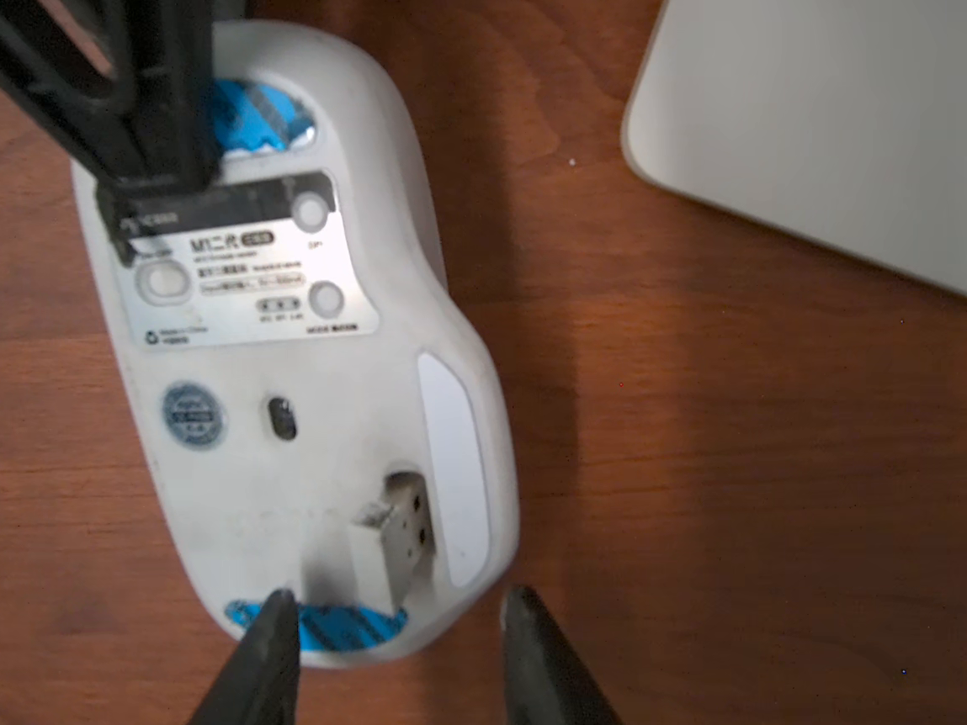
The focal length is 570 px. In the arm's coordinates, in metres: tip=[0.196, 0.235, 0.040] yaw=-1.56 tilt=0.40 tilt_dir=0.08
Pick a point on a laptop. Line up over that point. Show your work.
Laptop: at (943, 77)
Where the gripper would land: (413, 616)
Offset right in the image ≈ 0.100 m
Offset up in the image ≈ 0.089 m
Image right, in the arm's axes = (cos(yaw), sin(yaw)) = (cos(-1.56), sin(-1.56)) = (0.011, -1.000)
Image up, in the arm's axes = (-sin(yaw), cos(yaw)) = (1.000, 0.011)
Move = offset right * image right + offset up * image up = 0.100 * (0.011, -1.000) + 0.089 * (1.000, 0.011) = (0.090, -0.099) m
Target = tip + move = (0.196, 0.235) + (0.090, -0.099) = (0.286, 0.136) m
Distance to move = sqrt(0.090^2 + (-0.099)^2) = 0.134 m
Already lined up (within 0.02 m)? 0.134 >= 0.02, so no
